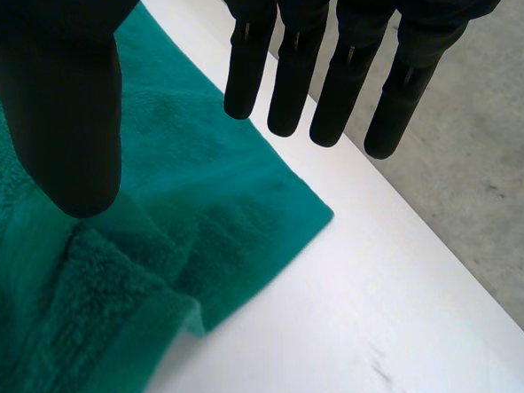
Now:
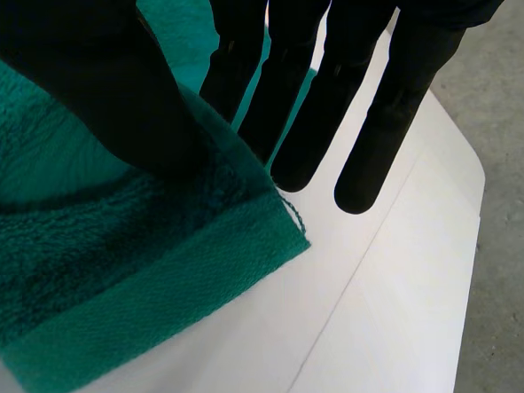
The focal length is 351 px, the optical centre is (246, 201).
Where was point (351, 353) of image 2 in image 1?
out of view
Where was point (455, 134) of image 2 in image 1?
[500, 313]
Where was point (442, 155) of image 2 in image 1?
[503, 352]
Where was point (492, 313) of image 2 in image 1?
out of view
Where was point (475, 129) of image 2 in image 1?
[519, 306]
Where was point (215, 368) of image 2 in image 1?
out of view
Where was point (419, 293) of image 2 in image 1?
out of view
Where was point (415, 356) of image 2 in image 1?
out of view
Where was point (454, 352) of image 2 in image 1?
out of view
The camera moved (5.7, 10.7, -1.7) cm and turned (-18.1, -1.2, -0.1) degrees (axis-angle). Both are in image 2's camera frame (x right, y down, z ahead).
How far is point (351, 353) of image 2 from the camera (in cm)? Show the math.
Match in image 1: out of view, so can't triangulate
Estimated depth ≈ 23.3 cm
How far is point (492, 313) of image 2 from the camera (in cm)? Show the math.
Match in image 1: out of view, so can't triangulate
Estimated depth ≈ 69.5 cm
